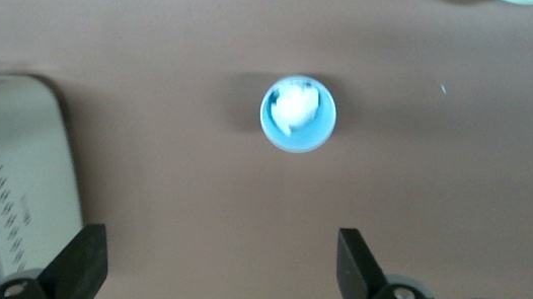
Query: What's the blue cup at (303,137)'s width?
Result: 7.9 cm
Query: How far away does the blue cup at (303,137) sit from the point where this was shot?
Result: 43.6 cm
